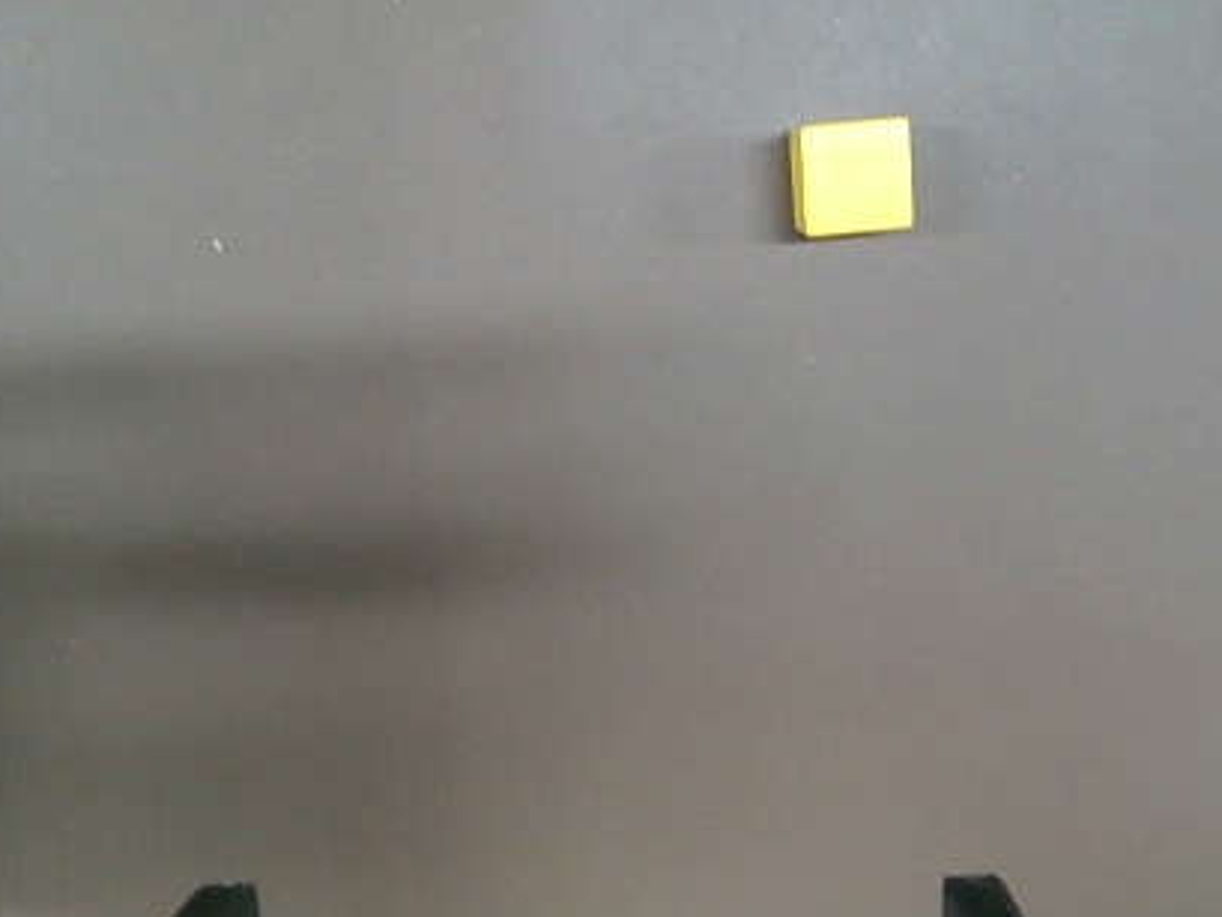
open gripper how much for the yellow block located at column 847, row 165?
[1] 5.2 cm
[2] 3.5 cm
1
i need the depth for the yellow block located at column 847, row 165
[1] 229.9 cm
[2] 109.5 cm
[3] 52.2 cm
3
